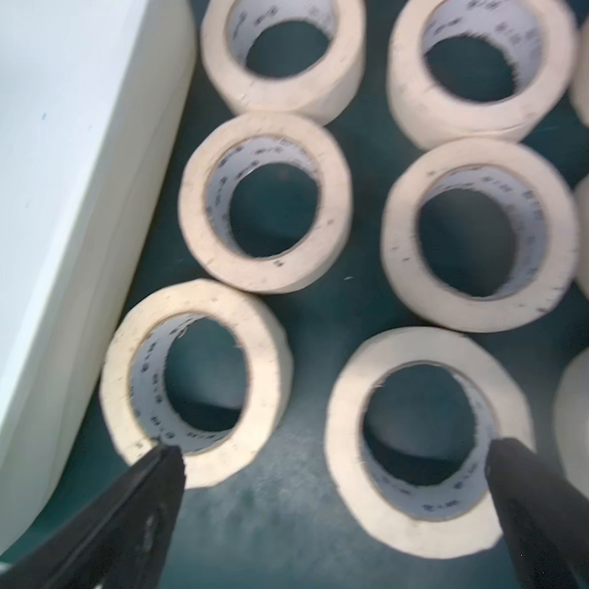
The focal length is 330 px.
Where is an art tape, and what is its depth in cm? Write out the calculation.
Pixel: (402, 244)
Edges: (381, 235), (577, 235)
Size in the image = 577 - 381 = 196 px
Physical size: about 12.1 cm
Depth = focal length * physical size / size in the image = 330 * 12.1 / 196 = 20.4 cm
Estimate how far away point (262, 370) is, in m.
0.203
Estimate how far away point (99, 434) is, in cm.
24.3
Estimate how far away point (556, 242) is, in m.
0.205
